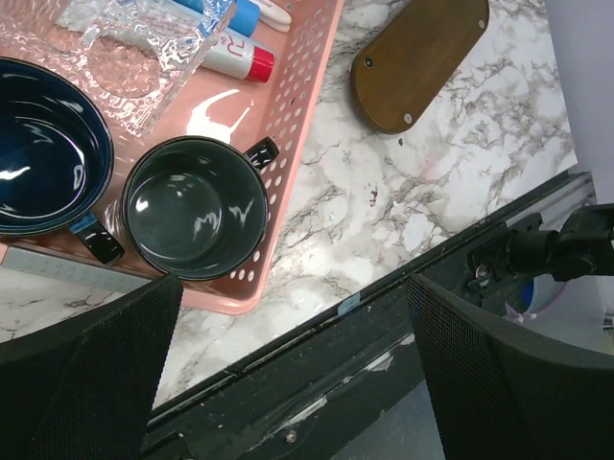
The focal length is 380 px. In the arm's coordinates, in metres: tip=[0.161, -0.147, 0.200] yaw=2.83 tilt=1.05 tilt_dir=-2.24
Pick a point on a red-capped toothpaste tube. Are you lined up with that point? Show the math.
Red-capped toothpaste tube: pixel (235, 57)
Spot straight below the gripper: (213, 275)
Gap right in the image ≈ 0.032 m
Gap up in the image ≈ 0.178 m
Image right, in the arm's axes = (cos(yaw), sin(yaw)) = (cos(2.83), sin(2.83)) = (-0.952, 0.307)
Image up, in the arm's axes = (-sin(yaw), cos(yaw)) = (-0.307, -0.952)
Move = gap right × image right + gap up × image up = 0.032 × (-0.952, 0.307) + 0.178 × (-0.307, -0.952) = (-0.085, -0.160) m
New position = tip + move = (0.161, -0.147) + (-0.085, -0.160) = (0.076, -0.307) m
Length of the move = √((-0.085)² + (-0.160)²) = 0.181 m
Lined up (within 0.02 m)? 0.181 ≥ 0.02, so no
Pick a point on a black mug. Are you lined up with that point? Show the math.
Black mug: pixel (195, 208)
Spot straight below the gripper: (213, 275)
Gap right in the image ≈ 0.008 m, after correcting for the viewing angle (in raw pixels, the point is left of the landing spot)
Gap up in the image ≈ 0.053 m
Image right, in the arm's axes = (cos(yaw), sin(yaw)) = (cos(2.83), sin(2.83)) = (-0.952, 0.307)
Image up, in the arm's axes = (-sin(yaw), cos(yaw)) = (-0.307, -0.952)
Move = gap right × image right + gap up × image up = 0.008 × (-0.952, 0.307) + 0.053 × (-0.307, -0.952) = (-0.024, -0.048) m
New position = tip + move = (0.161, -0.147) + (-0.024, -0.048) = (0.137, -0.195) m
Length of the move = √((-0.024)² + (-0.048)²) = 0.054 m
Lined up (within 0.02 m)? 0.054 ≥ 0.02, so no
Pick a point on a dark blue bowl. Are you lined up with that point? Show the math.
Dark blue bowl: pixel (56, 144)
Spot straight below the gripper: (213, 275)
Gap right in the image ≈ -0.089 m
Gap up in the image ≈ 0.089 m
Image right, in the arm's axes = (cos(yaw), sin(yaw)) = (cos(2.83), sin(2.83)) = (-0.952, 0.307)
Image up, in the arm's axes = (-sin(yaw), cos(yaw)) = (-0.307, -0.952)
Move = gap right × image right + gap up × image up = -0.089 × (-0.952, 0.307) + 0.089 × (-0.307, -0.952) = (0.057, -0.112) m
New position = tip + move = (0.161, -0.147) + (0.057, -0.112) = (0.218, -0.259) m
Length of the move = √(0.057² + (-0.112)²) = 0.126 m
Lined up (within 0.02 m)? 0.126 ≥ 0.02, so no
